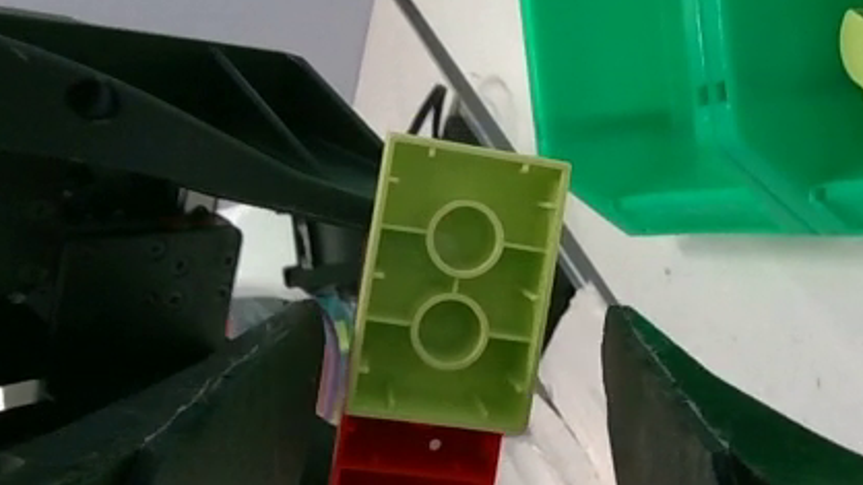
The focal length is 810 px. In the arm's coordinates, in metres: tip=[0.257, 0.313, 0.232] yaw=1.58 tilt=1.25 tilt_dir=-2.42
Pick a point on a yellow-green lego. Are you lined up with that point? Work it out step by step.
Yellow-green lego: at (455, 285)
Where the gripper would land if lowered vertically: (460, 316)
Offset right in the picture ~ 0.012 m
Offset up in the picture ~ 0.008 m
Picture right, in the arm's axes = (cos(yaw), sin(yaw)) = (cos(1.58), sin(1.58)) = (-0.009, 1.000)
Picture up, in the arm's axes = (-sin(yaw), cos(yaw)) = (-1.000, -0.009)
Move = offset right * picture right + offset up * picture up = 0.012 * (-0.009, 1.000) + 0.008 * (-1.000, -0.009) = (-0.008, 0.012) m
Target = tip + move = (0.257, 0.313) + (-0.008, 0.012) = (0.249, 0.325) m
Length of the move = sqrt((-0.008)**2 + 0.012**2) = 0.014 m
Lined up (within 0.02 m)? 0.014 < 0.02, so yes
